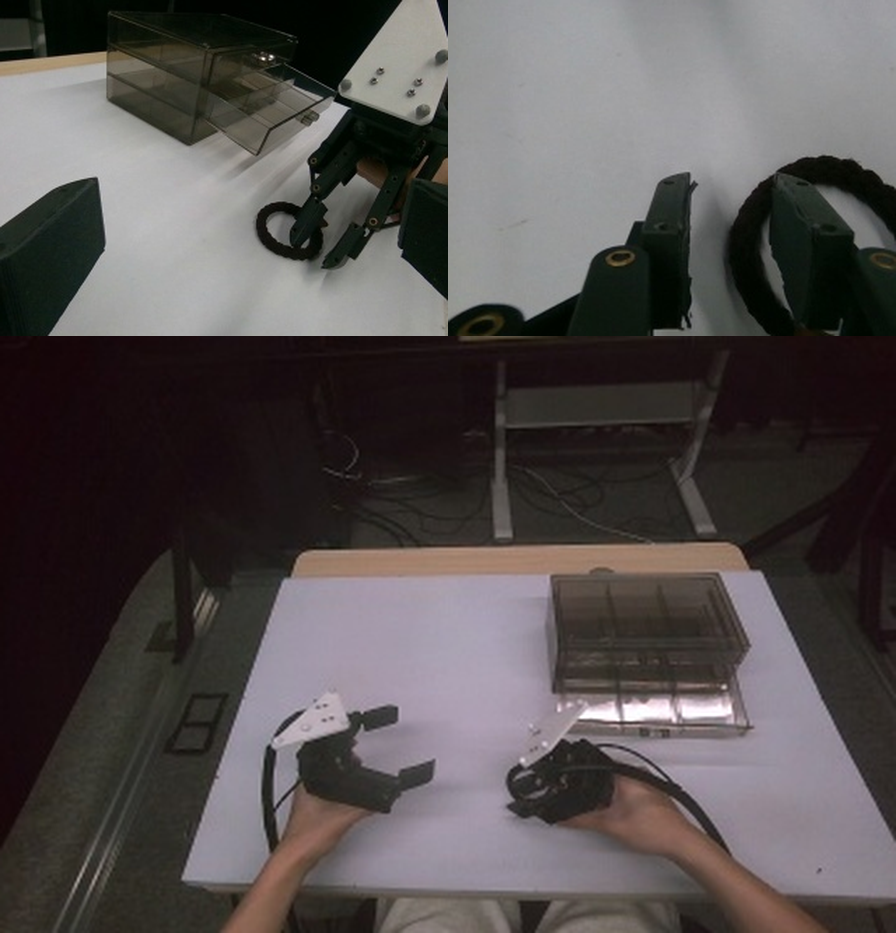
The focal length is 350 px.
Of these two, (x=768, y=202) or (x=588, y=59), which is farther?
(x=588, y=59)

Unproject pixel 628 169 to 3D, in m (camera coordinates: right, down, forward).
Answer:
(-0.015, 0.001, 0.127)

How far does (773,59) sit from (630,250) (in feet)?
0.328

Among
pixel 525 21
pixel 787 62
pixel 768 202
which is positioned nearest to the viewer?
pixel 768 202

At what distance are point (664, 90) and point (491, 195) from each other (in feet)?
0.244

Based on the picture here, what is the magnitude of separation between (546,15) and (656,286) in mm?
139

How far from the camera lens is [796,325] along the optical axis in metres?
0.092

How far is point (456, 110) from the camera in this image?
14.7 cm

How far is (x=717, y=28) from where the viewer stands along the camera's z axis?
14.4 centimetres

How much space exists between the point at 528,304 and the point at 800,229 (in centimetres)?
9.1

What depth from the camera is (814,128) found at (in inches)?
4.77

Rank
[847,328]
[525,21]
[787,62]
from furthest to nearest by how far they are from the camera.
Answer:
[525,21]
[787,62]
[847,328]

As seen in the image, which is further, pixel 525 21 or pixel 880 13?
pixel 525 21

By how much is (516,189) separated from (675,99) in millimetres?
66

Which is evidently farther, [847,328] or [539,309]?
[539,309]

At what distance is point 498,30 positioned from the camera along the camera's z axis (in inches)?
6.32

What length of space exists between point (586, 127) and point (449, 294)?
7.2cm

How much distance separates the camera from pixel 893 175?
11.1 centimetres

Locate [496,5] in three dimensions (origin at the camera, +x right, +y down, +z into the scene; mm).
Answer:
(-79, -74, 166)

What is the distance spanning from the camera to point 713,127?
0.128 m

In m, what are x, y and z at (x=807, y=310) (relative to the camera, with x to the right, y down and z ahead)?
(0.027, 0.028, 0.067)

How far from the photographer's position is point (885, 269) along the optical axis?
0.057 meters

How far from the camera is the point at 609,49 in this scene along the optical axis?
0.485 feet
